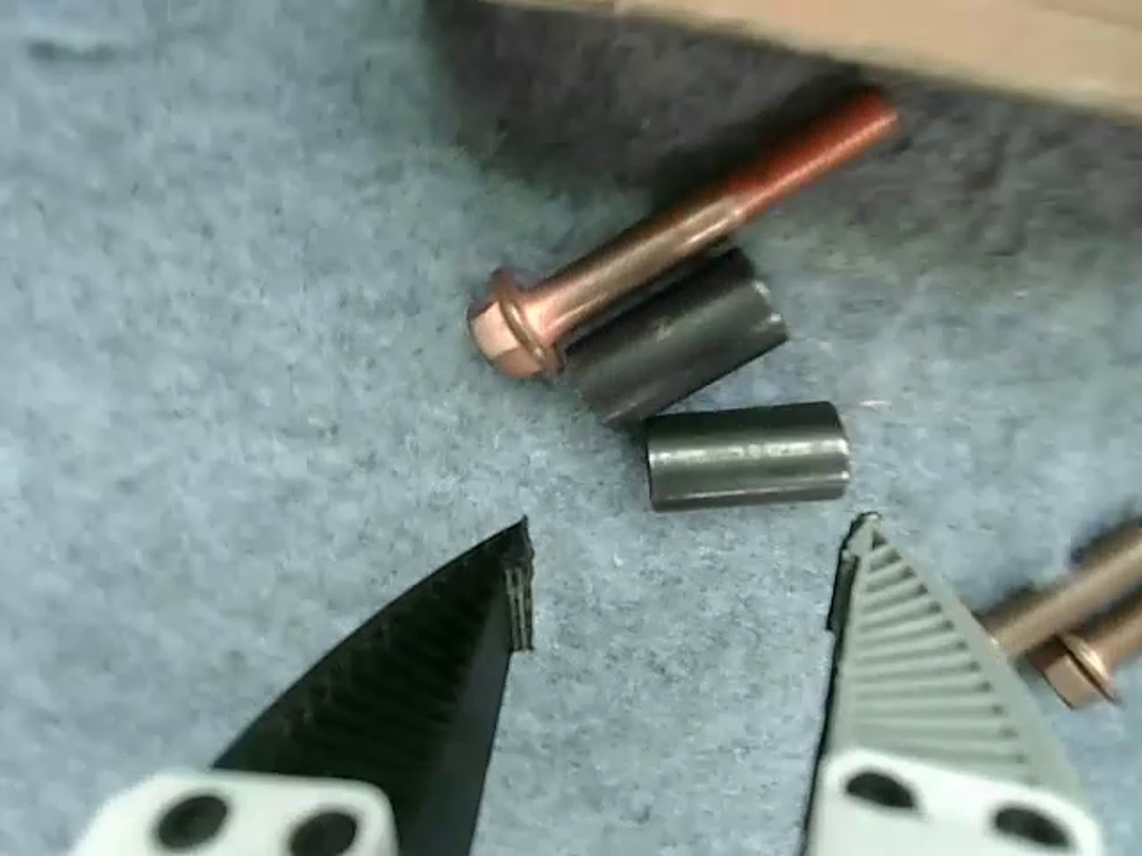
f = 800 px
The bolt at (x=689, y=230) sits 12.9 cm from the camera.
The loose sleeve at (x=744, y=455) measures 1.7 cm across.
The real-world length of the loose sleeve at (x=744, y=455) comes to approximately 3.4 cm.
The camera sees the loose sleeve at (x=744, y=455) at a depth of 14.1 cm.
